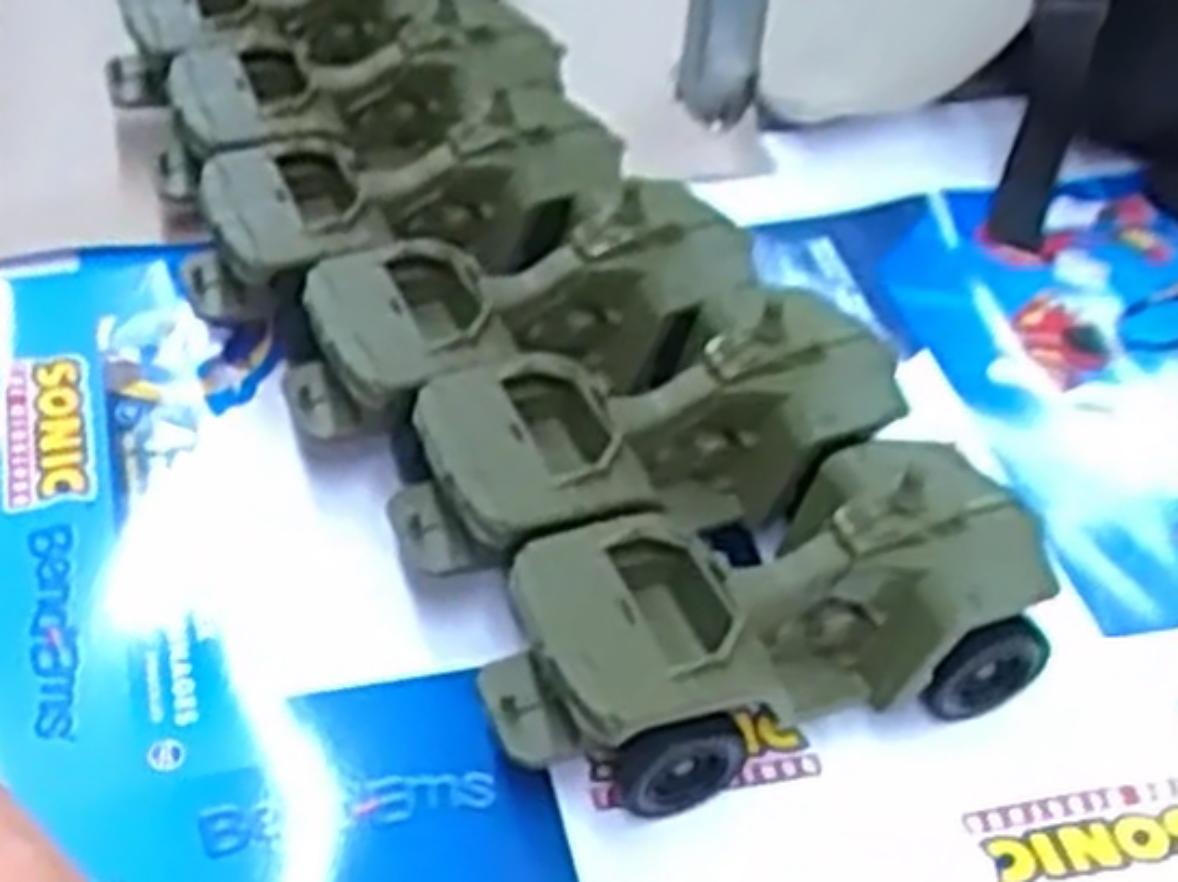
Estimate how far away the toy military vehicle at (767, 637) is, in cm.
53.5
